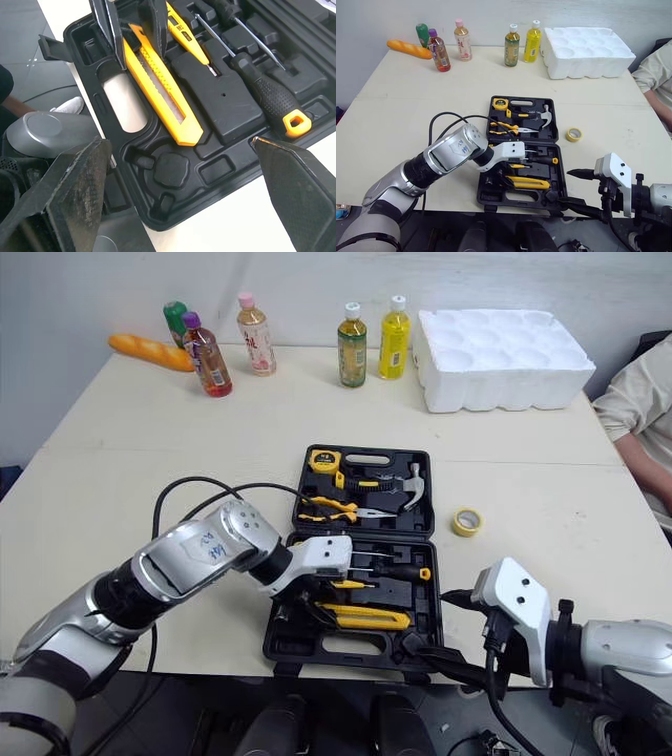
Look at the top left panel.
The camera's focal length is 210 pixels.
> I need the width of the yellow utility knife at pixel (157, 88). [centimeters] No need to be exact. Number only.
3
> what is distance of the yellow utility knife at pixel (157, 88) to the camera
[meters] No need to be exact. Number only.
0.18
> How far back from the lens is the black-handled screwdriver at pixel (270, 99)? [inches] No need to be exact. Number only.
6
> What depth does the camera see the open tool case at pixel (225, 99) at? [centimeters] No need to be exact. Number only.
17
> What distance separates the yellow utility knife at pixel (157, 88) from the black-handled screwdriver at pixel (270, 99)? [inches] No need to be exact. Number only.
4
